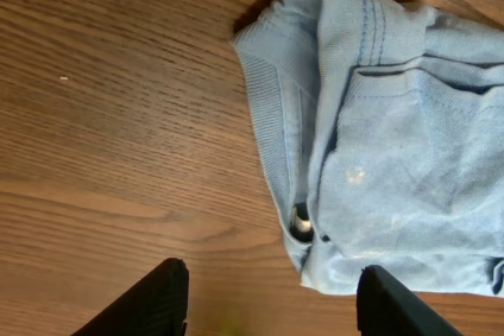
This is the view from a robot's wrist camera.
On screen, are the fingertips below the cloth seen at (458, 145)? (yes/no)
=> yes
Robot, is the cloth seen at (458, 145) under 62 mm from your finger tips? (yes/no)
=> no
